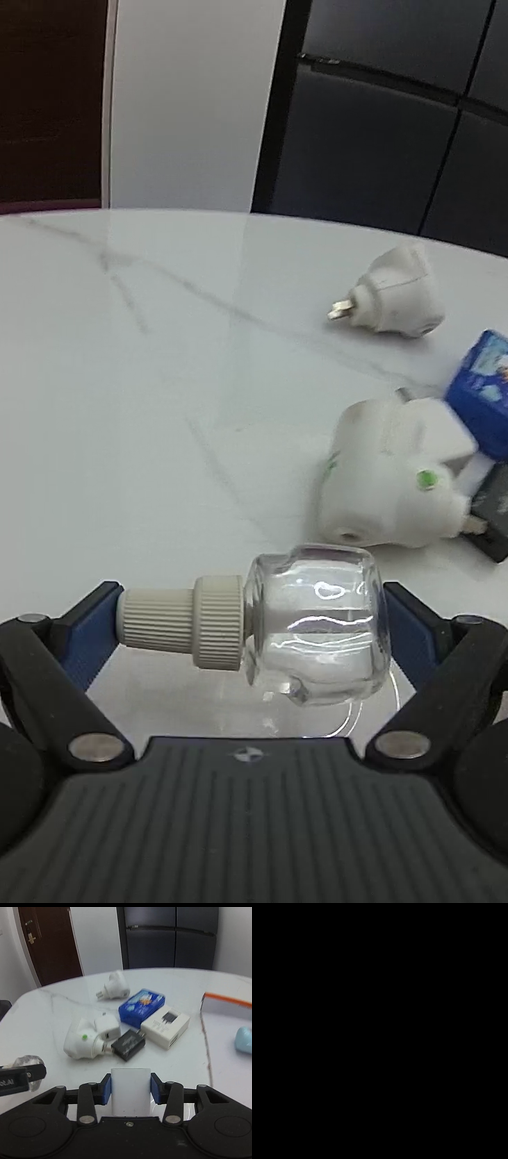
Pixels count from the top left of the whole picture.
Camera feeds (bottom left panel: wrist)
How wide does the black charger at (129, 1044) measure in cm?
3.7
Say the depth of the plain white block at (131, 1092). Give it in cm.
12.2
